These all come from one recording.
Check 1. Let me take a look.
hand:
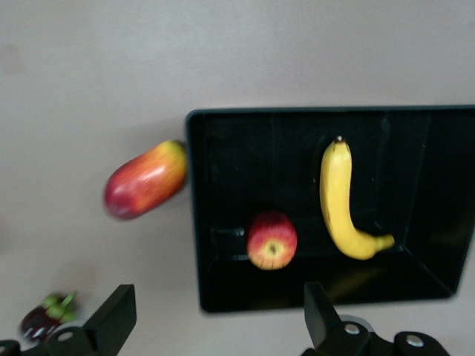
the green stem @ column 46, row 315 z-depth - 15.7 in
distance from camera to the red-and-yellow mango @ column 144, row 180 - 12.9 in
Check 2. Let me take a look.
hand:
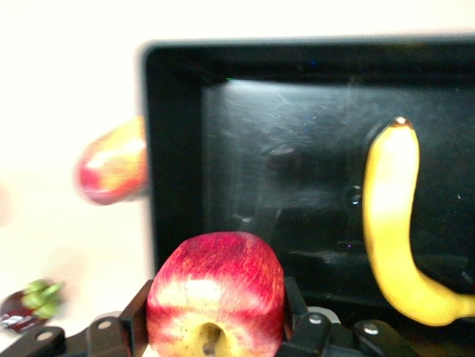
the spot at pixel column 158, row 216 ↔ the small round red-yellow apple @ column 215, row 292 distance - 4.4 in
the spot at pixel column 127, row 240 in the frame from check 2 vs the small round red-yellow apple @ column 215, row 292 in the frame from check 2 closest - The small round red-yellow apple @ column 215, row 292 in the frame from check 2
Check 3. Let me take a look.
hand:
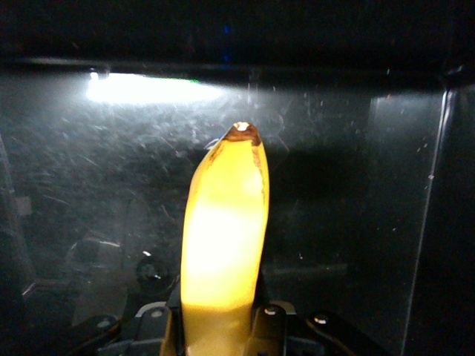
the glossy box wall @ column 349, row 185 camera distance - 6.0 in
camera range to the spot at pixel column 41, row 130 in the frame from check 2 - 13.0 in
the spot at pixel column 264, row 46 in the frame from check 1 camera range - 13.3 in
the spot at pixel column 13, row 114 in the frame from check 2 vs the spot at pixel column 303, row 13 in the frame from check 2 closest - The spot at pixel column 303, row 13 in the frame from check 2
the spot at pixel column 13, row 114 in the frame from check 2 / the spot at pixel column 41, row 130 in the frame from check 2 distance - 1.6 in
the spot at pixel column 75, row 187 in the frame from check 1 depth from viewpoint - 15.0 in
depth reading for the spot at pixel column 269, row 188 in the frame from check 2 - 11.2 in
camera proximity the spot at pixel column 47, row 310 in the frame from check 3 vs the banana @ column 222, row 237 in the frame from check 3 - The banana @ column 222, row 237 in the frame from check 3
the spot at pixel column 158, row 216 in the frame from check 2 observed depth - 8.5 in
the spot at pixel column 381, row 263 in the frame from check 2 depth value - 9.5 in
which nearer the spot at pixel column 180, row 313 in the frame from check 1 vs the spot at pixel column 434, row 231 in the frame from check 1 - The spot at pixel column 434, row 231 in the frame from check 1
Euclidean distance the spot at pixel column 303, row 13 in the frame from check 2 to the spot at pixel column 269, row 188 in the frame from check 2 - 6.1 in
